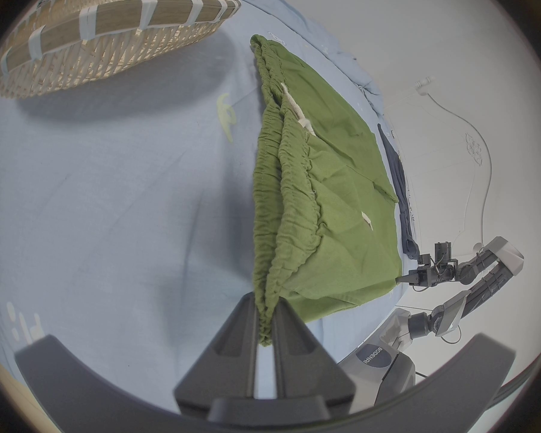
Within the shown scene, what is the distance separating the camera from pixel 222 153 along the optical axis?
0.119 meters

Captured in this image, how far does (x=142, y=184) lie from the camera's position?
8.0 centimetres

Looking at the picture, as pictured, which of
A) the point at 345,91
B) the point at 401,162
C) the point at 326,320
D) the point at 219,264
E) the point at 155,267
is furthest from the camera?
the point at 401,162

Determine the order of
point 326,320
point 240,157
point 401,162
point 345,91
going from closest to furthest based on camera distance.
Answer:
point 240,157 < point 326,320 < point 345,91 < point 401,162

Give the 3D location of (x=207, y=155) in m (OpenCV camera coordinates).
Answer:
(-0.049, -0.048, 0.111)

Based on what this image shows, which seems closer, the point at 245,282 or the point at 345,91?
the point at 245,282

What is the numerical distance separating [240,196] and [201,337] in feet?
0.363

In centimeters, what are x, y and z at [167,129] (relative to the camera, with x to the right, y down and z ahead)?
(-7.7, -6.6, 9.3)

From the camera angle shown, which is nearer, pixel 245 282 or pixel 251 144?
pixel 245 282

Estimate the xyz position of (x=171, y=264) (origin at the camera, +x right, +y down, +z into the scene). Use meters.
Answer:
(-0.063, 0.031, 0.085)

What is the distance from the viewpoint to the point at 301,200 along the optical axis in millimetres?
98

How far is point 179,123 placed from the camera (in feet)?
0.325

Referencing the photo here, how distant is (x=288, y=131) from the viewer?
0.381 ft

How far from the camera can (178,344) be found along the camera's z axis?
7.5 cm

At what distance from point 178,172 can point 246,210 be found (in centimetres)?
5.9

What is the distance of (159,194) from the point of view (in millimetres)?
87

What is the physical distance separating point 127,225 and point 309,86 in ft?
0.915

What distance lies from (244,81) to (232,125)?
0.261ft

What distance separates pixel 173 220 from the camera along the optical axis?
9.0cm

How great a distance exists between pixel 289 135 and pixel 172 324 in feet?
0.531

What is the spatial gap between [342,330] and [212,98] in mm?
325

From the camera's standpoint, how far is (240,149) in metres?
0.130

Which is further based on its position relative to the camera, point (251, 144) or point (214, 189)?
point (251, 144)
